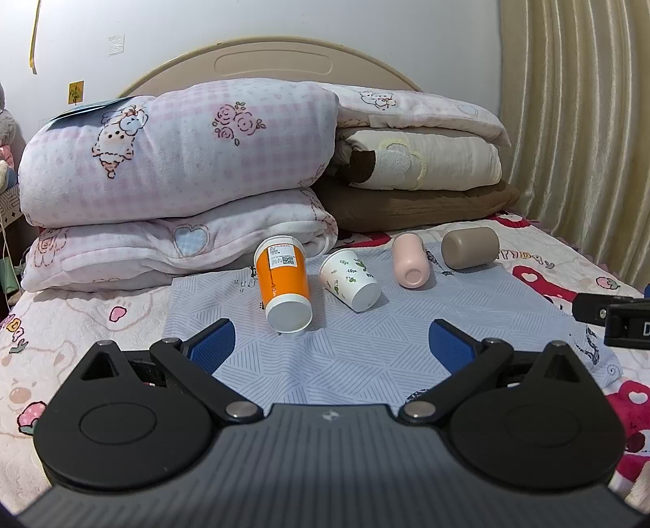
Input: Which direction, right or left, gets the orange paper cup located at 284,282 over to the smooth pink cup located at 410,262?
Output: Right
Input: If the robot picked up the orange paper cup located at 284,282, which horizontal direction would it need to carry it to reach the matte taupe cup located at 469,247?
Output: Right
Input: is the white paper cup located at 349,280 narrow enough for a gripper opening of 3 centimetres? (Y/N)
Output: N
Input: In camera depth, does carrying the matte taupe cup located at 469,247 to the pale blue patterned cloth located at 366,358 take it farther from the lens or closer to the lens?
Output: Closer
Input: Relative to the orange paper cup located at 284,282, how far left/right, up/down and forward/back is the pale blue patterned cloth located at 366,358, using the camera's directions? Use cm.
Output: 10.3 centimetres right; 9.2 centimetres down; 3.3 centimetres back
Input: Which vertical direction in the image is the matte taupe cup located at 469,247 from the pale blue patterned cloth located at 366,358? Answer up or down.
Output: Up
Input: To get the smooth pink cup located at 410,262 to the pale blue patterned cloth located at 366,358, which way does it have to go in the frame: down or up?
Output: Down
Input: Moving the matte taupe cup located at 469,247 toward the white paper cup located at 349,280: is that a move to the left or to the right in this view?
Output: Left
